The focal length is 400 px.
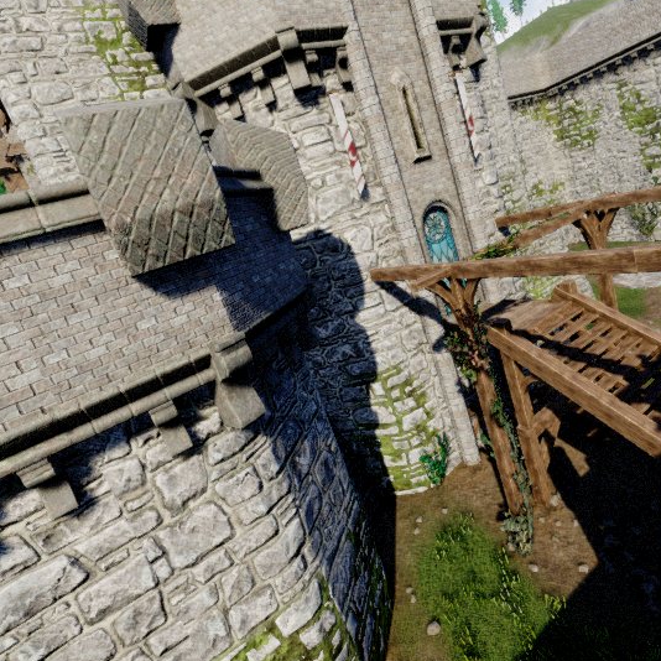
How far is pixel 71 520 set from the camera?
18.7ft

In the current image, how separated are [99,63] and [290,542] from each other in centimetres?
1352

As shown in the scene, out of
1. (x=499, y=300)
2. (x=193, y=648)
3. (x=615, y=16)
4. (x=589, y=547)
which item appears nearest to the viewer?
(x=193, y=648)

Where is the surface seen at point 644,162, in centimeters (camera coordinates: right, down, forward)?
(2313, -1238, 2708)

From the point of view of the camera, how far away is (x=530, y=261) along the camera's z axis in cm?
692

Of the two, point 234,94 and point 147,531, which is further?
point 234,94

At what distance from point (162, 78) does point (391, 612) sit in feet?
53.8

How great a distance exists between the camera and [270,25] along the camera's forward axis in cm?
972

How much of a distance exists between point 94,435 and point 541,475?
11.1 metres

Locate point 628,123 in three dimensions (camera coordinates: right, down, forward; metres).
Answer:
(21.86, -15.24, 26.89)

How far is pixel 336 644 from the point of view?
25.8ft

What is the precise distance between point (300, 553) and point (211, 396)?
3.41 m

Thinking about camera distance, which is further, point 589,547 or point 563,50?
point 563,50

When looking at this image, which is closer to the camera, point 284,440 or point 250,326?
point 250,326

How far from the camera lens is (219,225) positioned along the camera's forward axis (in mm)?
5176

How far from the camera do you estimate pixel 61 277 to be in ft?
16.3

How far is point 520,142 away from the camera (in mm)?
30376

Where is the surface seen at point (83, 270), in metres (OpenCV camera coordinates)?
(-3.03, -0.76, 5.05)

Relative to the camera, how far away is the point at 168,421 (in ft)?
19.0

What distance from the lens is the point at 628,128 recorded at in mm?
27009

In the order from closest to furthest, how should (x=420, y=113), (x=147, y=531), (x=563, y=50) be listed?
(x=147, y=531) < (x=420, y=113) < (x=563, y=50)

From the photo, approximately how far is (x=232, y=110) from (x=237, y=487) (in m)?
9.91

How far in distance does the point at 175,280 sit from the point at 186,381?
1.43 meters
